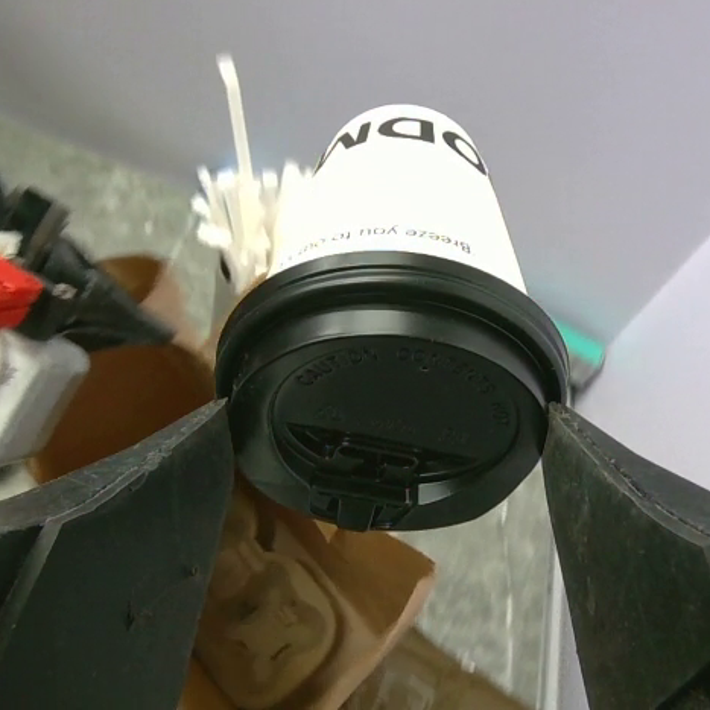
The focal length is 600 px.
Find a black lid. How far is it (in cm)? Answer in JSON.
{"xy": [389, 379], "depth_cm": 13.1}
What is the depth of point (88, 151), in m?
0.840
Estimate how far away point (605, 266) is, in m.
0.772
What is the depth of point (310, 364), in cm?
12.7
